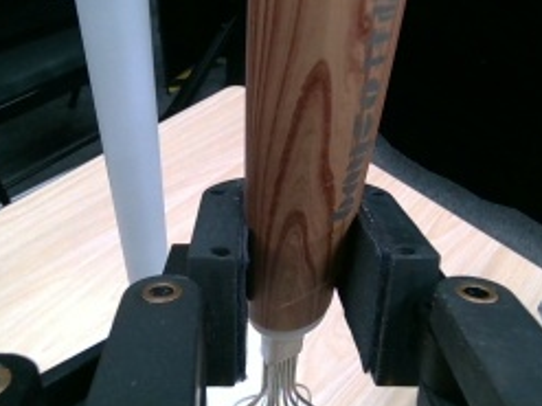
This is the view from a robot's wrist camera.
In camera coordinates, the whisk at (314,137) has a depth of 8.1 centimeters.
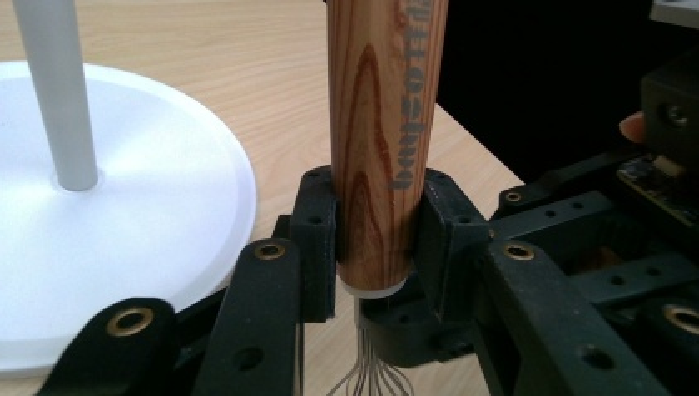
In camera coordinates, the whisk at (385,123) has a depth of 8.1 centimeters.
